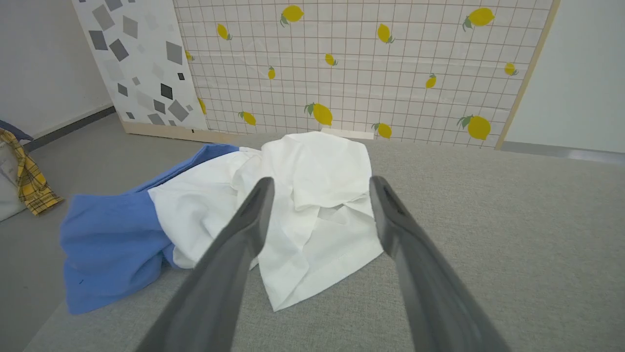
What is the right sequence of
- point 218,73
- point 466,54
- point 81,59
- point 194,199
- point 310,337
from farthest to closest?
point 81,59 > point 218,73 > point 466,54 > point 194,199 > point 310,337

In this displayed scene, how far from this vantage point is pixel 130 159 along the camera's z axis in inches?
44.28

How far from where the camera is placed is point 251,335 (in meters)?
0.187

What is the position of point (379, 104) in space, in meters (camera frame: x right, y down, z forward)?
(0.258, -0.232, 0.899)

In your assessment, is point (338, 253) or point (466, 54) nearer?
point (338, 253)

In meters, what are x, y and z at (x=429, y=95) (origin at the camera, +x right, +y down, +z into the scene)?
(0.415, -0.249, 0.836)

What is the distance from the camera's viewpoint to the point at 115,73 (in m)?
1.115

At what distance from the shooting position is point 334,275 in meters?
0.226

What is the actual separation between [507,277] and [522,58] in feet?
2.639

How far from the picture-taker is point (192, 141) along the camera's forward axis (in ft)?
4.076

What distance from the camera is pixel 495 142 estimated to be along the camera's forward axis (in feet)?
2.808

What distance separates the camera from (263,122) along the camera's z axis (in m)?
1.069

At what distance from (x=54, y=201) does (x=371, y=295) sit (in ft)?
3.879

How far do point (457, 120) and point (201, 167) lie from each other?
901mm

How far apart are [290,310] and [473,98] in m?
0.901

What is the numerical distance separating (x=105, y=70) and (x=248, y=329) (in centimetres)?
143.6

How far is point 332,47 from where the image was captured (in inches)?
32.80

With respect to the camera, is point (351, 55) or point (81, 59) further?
point (81, 59)

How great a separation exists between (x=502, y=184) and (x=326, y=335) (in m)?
0.312

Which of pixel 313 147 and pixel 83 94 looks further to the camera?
pixel 83 94

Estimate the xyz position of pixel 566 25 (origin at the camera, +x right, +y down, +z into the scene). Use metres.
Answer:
(0.873, -0.479, 0.759)

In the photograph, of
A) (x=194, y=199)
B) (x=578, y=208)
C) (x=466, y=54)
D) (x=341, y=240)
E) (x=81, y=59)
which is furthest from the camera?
(x=81, y=59)

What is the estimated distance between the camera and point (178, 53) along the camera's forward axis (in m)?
0.981
